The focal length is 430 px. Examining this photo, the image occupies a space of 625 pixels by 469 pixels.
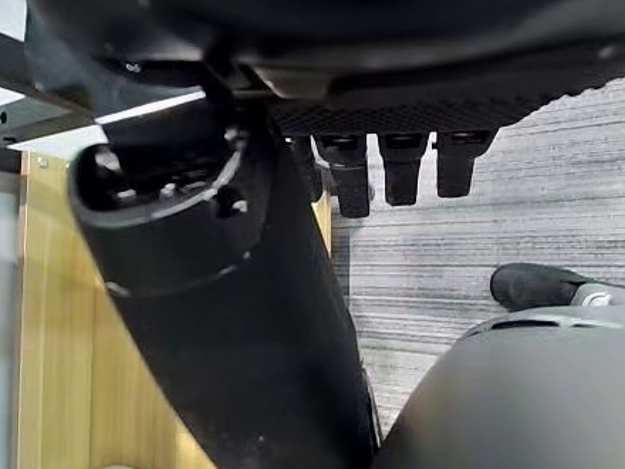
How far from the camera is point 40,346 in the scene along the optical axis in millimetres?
464

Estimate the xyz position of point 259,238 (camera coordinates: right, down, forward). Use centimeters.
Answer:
(-0.8, 0.1, 6.4)

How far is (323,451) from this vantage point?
86 mm

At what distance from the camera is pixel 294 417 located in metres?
0.079

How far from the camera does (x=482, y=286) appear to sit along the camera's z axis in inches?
22.19

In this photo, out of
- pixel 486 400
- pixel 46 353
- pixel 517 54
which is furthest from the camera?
pixel 46 353

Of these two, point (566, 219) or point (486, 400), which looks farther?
point (566, 219)

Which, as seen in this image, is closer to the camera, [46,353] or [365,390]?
[365,390]

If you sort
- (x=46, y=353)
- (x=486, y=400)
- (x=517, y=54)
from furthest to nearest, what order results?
(x=46, y=353)
(x=486, y=400)
(x=517, y=54)

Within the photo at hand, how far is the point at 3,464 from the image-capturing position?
18.07 inches

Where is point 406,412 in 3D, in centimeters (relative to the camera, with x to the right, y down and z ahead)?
(2.2, 4.1, 9.7)

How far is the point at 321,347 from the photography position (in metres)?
0.077

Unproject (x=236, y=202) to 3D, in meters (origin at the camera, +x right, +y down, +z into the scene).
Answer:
(-0.011, -0.004, 0.061)

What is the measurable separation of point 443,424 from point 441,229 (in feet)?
1.759

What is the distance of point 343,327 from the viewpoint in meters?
0.081

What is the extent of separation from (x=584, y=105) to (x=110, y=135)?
0.620 meters

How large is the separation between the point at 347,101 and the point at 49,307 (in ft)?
1.652

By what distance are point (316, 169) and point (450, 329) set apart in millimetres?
506

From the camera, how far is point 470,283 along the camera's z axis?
57.0cm

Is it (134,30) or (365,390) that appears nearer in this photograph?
(134,30)

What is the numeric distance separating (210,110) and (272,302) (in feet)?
0.097

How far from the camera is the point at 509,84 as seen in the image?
2.29 inches

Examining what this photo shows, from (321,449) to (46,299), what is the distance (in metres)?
0.476
